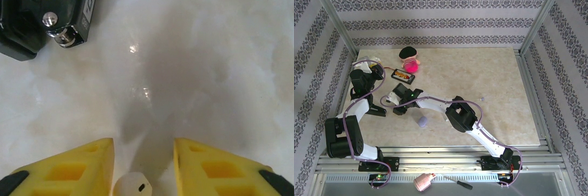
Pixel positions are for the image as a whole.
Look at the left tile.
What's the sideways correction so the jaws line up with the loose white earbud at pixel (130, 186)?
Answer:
It comes to 6 millimetres left.
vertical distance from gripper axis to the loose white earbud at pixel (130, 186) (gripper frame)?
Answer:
Roughly 8 millimetres down.
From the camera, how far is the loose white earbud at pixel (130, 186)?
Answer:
Somewhere near 85 millimetres.
